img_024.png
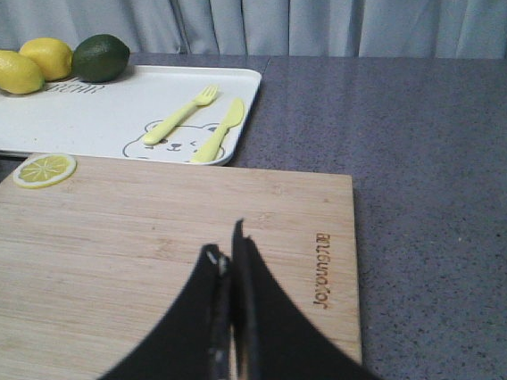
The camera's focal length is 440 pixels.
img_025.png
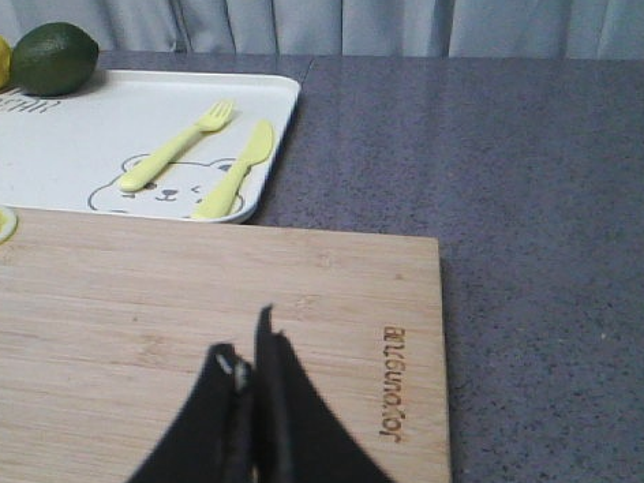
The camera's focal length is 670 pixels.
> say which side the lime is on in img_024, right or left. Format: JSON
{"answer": "left"}
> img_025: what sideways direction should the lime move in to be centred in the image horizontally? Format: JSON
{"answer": "right"}
